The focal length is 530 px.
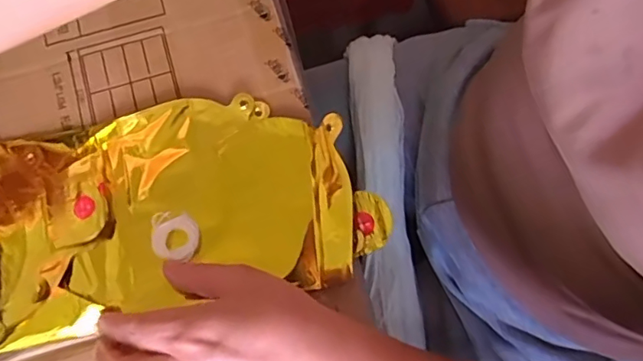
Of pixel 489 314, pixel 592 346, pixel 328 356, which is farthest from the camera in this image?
pixel 489 314

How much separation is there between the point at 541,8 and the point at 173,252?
0.846 feet

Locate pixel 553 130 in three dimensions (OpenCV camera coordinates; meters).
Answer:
(0.123, -0.027, 0.282)

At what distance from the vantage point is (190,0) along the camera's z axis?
406 millimetres

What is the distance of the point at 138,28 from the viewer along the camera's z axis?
39.7 cm

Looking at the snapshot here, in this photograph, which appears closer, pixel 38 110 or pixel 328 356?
pixel 328 356

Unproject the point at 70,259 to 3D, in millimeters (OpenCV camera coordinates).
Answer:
(-164, 52, 347)

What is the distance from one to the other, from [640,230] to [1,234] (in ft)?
1.230

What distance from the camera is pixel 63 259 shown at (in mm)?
345

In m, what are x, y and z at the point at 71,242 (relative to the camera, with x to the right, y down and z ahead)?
(-0.164, 0.041, 0.348)

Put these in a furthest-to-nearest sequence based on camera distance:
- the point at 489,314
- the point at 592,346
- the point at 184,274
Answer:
the point at 489,314 > the point at 592,346 > the point at 184,274

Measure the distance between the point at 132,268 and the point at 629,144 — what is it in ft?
0.969

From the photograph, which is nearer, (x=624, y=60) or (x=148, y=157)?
(x=624, y=60)

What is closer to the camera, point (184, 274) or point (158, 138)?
point (184, 274)

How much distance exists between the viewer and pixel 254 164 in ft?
1.190

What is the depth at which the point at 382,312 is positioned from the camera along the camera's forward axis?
505 millimetres

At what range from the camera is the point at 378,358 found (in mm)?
283

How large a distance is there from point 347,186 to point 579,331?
22.4 cm

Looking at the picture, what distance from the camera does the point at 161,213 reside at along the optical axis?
35.3 cm

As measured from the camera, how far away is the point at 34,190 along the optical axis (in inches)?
14.29

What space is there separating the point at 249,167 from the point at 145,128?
0.079m

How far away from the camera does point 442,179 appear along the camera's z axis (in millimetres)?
465

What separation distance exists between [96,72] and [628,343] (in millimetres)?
443
